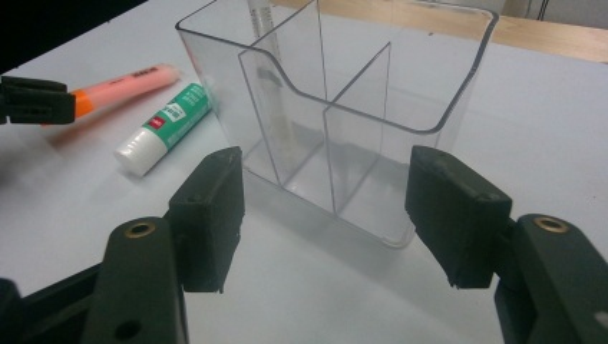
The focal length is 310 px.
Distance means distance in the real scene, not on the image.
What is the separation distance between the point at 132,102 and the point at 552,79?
1.177ft

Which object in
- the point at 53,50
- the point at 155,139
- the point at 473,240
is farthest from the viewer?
the point at 53,50

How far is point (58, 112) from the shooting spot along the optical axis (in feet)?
0.78

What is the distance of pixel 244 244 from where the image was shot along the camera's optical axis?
183 millimetres

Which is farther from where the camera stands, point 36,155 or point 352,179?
point 36,155

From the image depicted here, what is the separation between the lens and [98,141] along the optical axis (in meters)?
0.26

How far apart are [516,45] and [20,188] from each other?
1.508ft

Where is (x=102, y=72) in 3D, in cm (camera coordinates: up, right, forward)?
(10.8, -21.9, 33.7)

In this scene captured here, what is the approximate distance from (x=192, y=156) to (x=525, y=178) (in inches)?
8.80

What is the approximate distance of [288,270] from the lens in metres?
0.17

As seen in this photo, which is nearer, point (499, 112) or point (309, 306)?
point (309, 306)

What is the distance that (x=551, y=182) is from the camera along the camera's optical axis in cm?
18.4

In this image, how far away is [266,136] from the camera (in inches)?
6.56

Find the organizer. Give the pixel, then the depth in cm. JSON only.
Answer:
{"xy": [337, 108], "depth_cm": 11.7}

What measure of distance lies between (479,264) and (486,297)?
0.296 ft

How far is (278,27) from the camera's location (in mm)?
142

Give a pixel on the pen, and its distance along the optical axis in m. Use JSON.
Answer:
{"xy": [129, 85], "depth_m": 0.275}

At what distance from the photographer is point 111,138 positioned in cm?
26.1

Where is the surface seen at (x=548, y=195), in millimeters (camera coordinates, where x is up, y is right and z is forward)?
(-14, 142, 179)
